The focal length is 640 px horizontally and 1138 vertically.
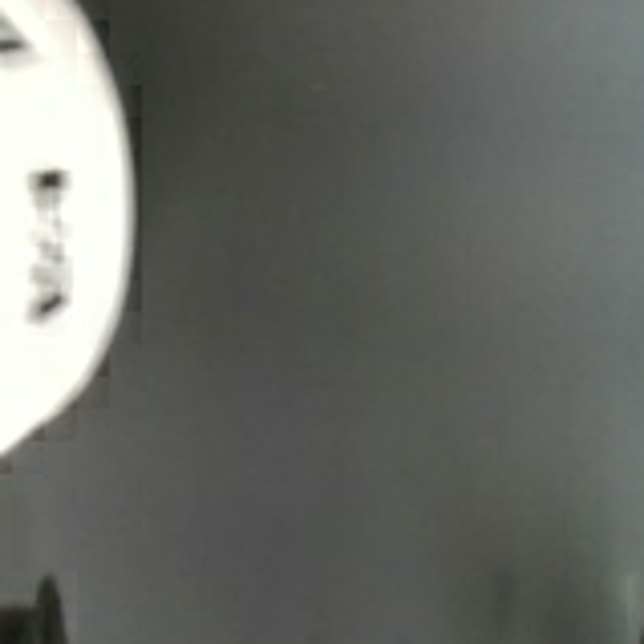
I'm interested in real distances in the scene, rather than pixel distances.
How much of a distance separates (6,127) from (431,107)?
0.130 metres

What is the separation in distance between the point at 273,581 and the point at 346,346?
53 millimetres

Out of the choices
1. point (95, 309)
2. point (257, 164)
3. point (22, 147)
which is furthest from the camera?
point (257, 164)

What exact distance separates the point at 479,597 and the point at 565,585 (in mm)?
31

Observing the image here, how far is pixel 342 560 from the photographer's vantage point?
0.738ft

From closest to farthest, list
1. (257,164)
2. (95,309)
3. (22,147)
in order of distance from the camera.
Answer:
(22,147), (95,309), (257,164)

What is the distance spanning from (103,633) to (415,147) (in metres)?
0.141

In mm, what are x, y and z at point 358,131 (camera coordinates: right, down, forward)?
(12, -36, 211)

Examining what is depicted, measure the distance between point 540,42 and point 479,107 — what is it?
0.023m

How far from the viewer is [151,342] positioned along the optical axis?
211mm

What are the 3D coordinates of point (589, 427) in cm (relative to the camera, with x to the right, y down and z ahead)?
(9.5, 2.1, 23.0)

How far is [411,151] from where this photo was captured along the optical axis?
0.701 feet

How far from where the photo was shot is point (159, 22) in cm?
20.1

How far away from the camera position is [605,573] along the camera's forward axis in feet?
0.772

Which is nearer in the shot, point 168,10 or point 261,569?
point 168,10

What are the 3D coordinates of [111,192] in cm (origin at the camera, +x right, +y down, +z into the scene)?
(-6.3, -2.2, 19.0)

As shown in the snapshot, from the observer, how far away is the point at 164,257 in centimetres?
20.9

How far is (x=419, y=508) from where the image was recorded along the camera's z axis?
22.6 centimetres

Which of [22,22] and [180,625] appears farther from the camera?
[180,625]

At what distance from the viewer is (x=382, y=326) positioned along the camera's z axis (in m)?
0.218

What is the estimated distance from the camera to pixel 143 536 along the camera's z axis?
0.217m

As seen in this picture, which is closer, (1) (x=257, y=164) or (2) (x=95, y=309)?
(2) (x=95, y=309)

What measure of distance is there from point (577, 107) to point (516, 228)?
30 millimetres
